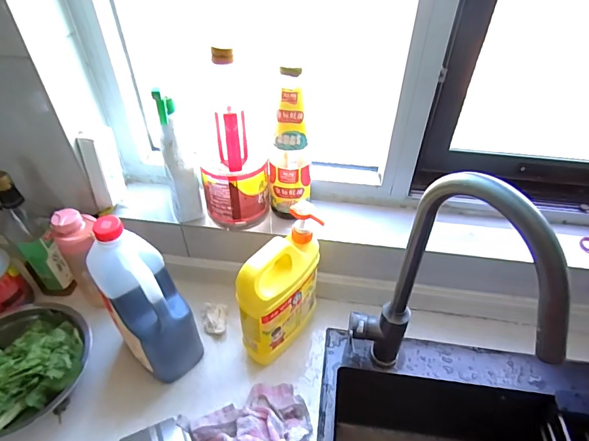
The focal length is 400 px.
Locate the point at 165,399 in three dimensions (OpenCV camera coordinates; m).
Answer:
(-0.199, 0.277, 0.611)

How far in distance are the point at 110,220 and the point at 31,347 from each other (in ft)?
0.836

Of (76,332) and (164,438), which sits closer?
(164,438)

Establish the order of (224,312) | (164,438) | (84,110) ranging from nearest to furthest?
(164,438) → (84,110) → (224,312)

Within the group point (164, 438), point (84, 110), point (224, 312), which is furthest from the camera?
point (224, 312)

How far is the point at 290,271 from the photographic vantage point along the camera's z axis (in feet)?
1.861

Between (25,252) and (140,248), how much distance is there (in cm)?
28.7

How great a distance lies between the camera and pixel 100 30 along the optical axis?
1.977 feet

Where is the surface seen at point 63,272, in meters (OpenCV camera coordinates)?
(-0.418, 0.094, 0.715)

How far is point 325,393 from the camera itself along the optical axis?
62.7 centimetres

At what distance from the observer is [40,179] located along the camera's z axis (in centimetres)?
68.5

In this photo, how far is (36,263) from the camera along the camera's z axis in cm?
69.7

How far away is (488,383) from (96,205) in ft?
2.394

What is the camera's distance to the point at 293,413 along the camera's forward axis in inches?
23.41

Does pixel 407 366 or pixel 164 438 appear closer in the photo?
pixel 164 438

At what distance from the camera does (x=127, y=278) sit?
0.524 metres

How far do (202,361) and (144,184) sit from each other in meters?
0.361

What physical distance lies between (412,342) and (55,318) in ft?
2.014

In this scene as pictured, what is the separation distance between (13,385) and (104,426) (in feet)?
0.451

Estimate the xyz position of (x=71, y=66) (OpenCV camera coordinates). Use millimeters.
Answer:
(-337, -233, 598)

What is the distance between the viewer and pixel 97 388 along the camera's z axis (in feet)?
2.034

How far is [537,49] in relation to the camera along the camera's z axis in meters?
1.041

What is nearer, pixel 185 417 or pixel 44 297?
pixel 185 417
